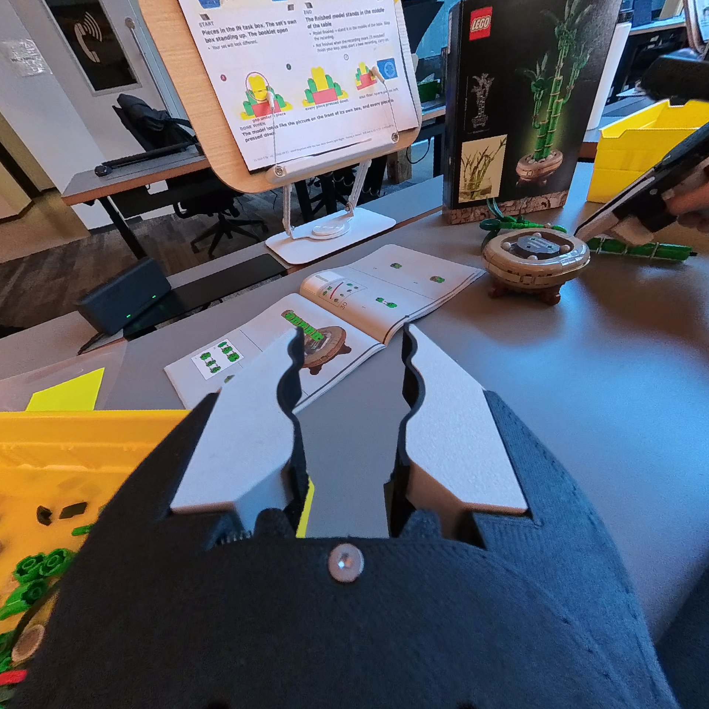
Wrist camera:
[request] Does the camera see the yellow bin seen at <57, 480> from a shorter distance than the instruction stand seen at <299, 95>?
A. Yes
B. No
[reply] A
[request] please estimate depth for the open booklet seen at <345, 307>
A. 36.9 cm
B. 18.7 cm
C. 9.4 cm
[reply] A
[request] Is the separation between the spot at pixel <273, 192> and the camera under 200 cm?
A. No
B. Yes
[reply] A
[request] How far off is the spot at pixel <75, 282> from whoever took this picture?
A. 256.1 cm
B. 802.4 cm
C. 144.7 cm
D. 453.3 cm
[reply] A
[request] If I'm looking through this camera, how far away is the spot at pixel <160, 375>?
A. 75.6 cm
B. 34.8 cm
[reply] B
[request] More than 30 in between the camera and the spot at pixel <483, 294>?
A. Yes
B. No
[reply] B
